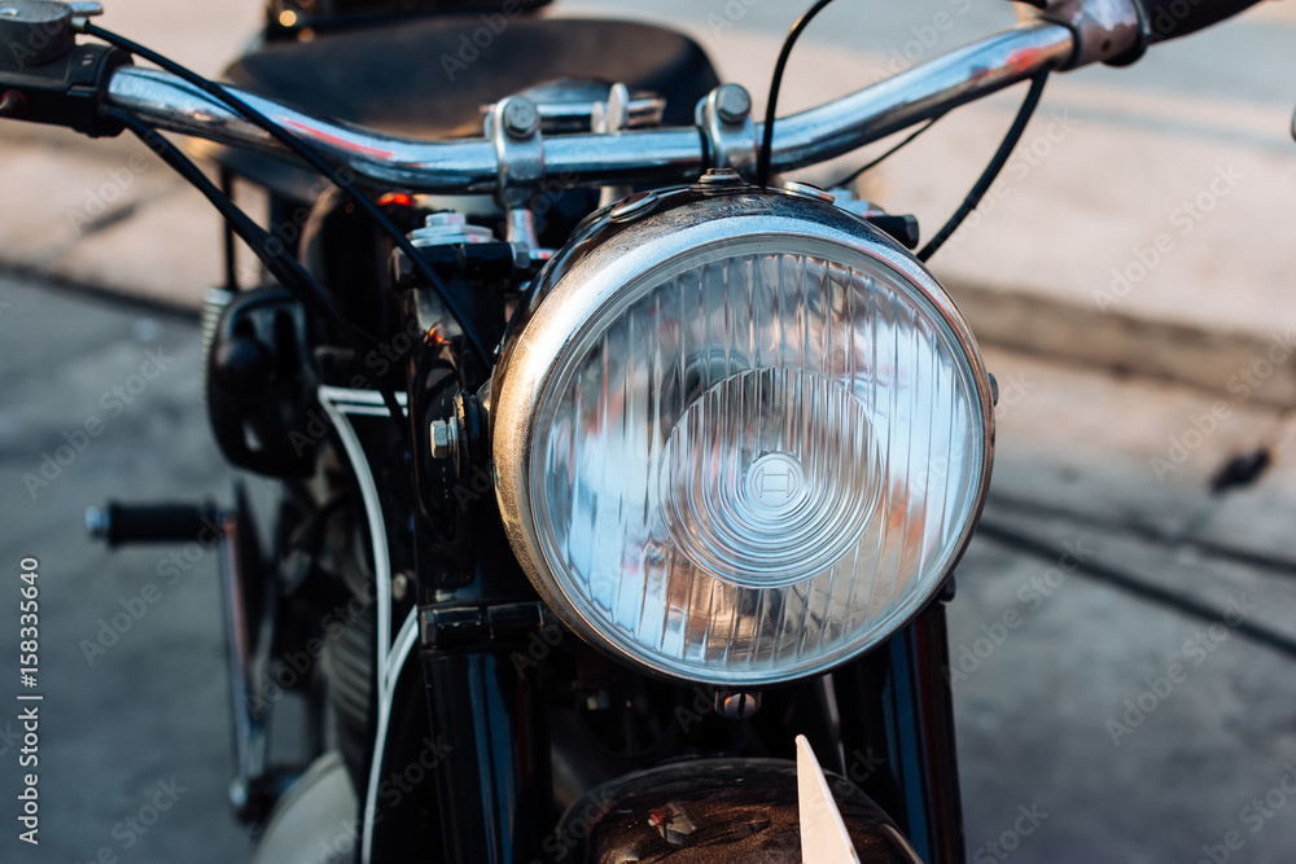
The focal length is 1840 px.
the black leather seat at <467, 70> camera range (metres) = 1.17
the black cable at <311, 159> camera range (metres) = 0.77
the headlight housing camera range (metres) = 0.67
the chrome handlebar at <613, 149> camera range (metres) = 0.79
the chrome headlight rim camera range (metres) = 0.65
